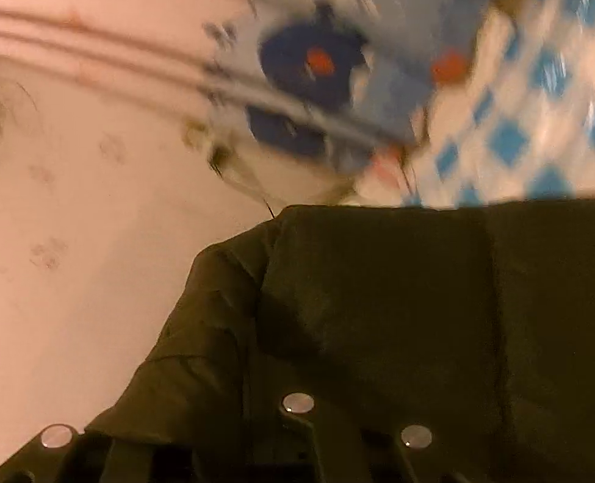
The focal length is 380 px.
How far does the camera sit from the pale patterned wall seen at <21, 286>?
851 millimetres, roughly.
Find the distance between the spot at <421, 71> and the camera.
692 millimetres or so.
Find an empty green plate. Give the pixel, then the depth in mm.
I'd need a view that shows the empty green plate, and this one doesn't.
